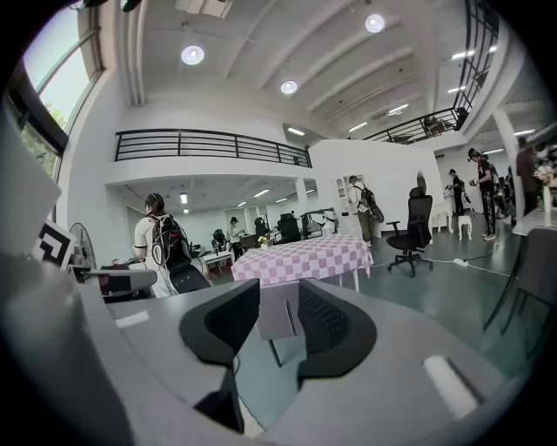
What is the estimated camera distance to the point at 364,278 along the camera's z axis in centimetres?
161.6

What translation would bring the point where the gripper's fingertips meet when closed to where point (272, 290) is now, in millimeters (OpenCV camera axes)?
(-11, 243, 388)

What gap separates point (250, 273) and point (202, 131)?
3764 millimetres

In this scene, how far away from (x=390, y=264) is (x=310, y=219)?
2482mm

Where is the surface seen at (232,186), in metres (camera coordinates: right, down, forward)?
(-1.542, -1.078, 4.354)

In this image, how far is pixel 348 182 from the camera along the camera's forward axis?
352.1 centimetres

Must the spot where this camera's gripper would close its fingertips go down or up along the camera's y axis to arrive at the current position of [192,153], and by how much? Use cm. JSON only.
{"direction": "up", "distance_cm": 164.7}

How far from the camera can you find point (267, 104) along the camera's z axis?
4.104 metres

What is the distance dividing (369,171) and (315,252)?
3563 millimetres

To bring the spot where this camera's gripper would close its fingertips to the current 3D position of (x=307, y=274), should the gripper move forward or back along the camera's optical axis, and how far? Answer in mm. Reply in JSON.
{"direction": "forward", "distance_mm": 928}

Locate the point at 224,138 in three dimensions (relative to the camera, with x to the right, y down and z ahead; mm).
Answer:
(-1500, -2253, 3224)

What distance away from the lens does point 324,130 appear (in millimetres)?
5686

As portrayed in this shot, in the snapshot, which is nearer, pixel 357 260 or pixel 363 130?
pixel 357 260

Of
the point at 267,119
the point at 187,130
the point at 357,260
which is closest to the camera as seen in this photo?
the point at 357,260

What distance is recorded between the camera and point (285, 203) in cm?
672.2

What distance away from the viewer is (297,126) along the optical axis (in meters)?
4.880

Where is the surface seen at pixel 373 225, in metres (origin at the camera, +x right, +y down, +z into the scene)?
(2.762, 0.208, 3.266)

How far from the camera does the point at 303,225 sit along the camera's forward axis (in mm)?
3956

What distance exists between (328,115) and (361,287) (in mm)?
7265

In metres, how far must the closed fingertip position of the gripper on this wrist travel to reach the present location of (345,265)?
1.155

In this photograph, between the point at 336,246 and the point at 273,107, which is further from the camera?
the point at 273,107

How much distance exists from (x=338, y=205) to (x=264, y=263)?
11.141 ft

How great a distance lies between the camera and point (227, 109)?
3.319 metres

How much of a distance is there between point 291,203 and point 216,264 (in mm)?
4630

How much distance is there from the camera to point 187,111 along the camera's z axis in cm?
264.8

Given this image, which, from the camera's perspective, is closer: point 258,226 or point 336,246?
point 336,246

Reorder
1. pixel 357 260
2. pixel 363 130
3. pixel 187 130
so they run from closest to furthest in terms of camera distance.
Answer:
pixel 357 260 < pixel 187 130 < pixel 363 130
